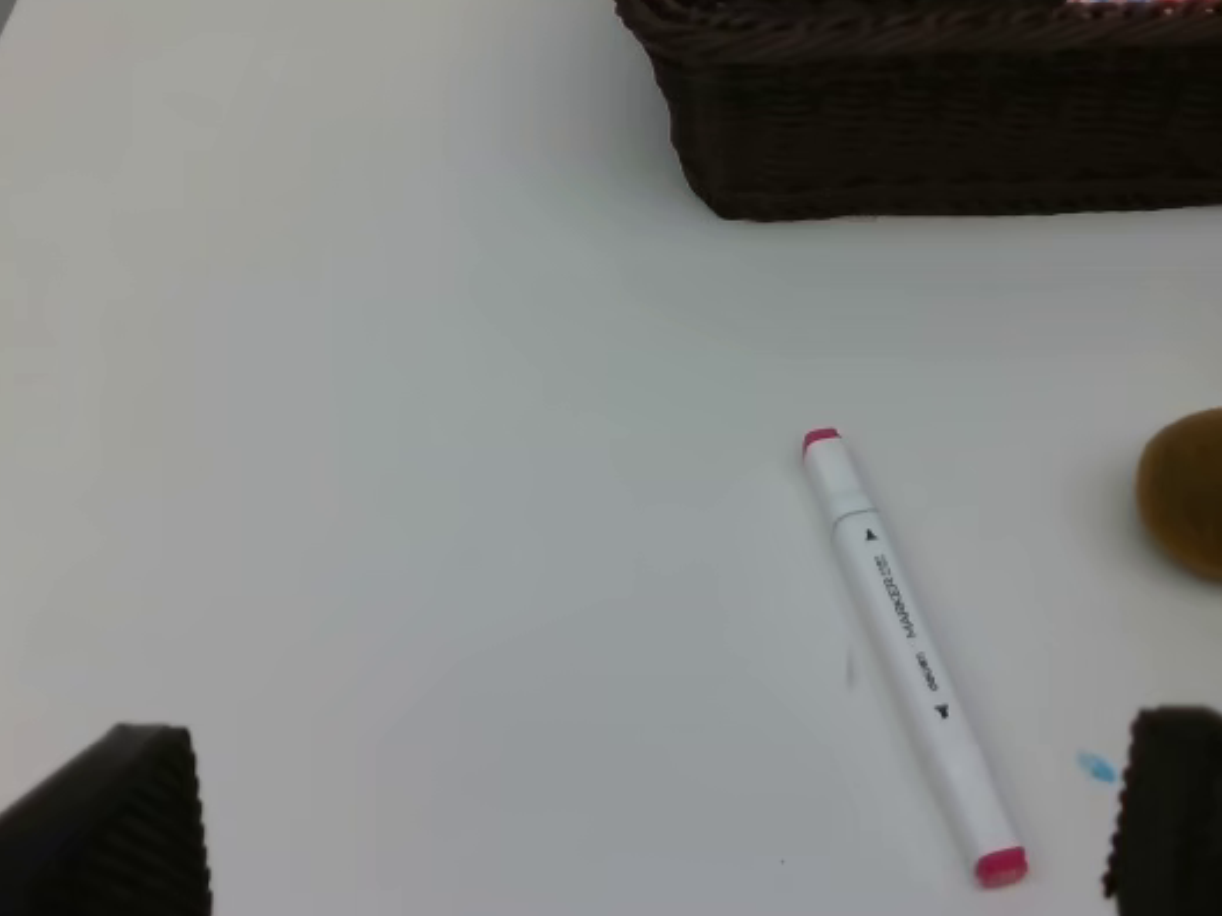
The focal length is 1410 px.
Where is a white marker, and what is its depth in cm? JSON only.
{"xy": [910, 655], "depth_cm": 40.4}
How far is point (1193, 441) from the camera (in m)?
0.440
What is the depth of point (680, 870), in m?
0.376
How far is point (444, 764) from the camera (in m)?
0.397
